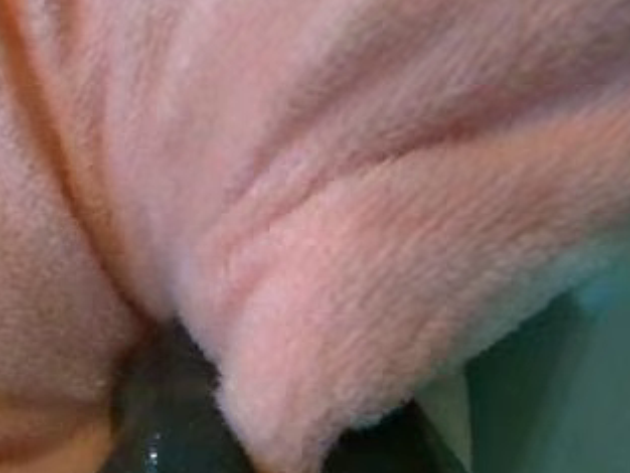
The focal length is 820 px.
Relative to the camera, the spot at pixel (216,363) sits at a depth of 8 centimeters.
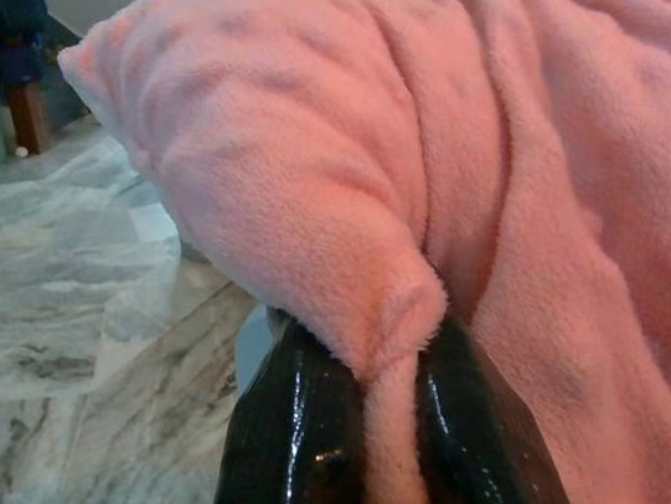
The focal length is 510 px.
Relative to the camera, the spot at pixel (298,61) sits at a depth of 9 centimeters.
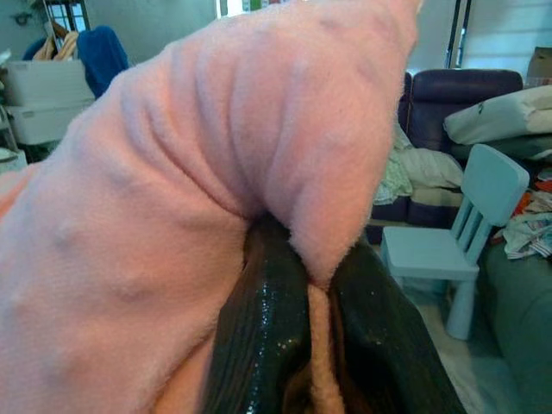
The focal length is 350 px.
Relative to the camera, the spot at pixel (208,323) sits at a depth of 8 centimeters.
